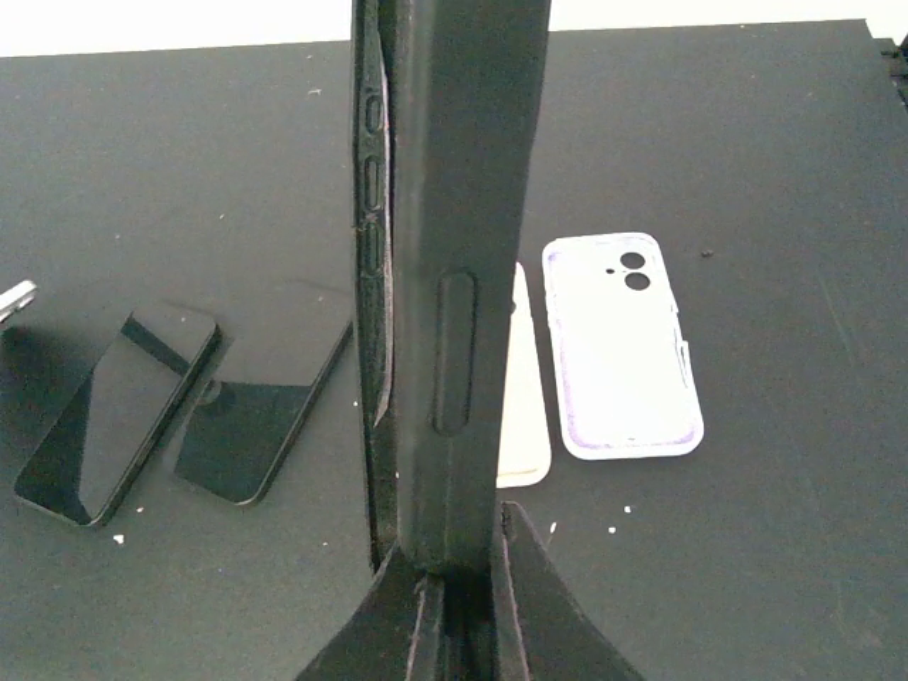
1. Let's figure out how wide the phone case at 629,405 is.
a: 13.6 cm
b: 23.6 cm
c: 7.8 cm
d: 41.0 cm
c
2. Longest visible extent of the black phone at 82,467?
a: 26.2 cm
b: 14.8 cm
b
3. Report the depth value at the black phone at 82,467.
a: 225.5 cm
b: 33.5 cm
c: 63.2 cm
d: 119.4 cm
b
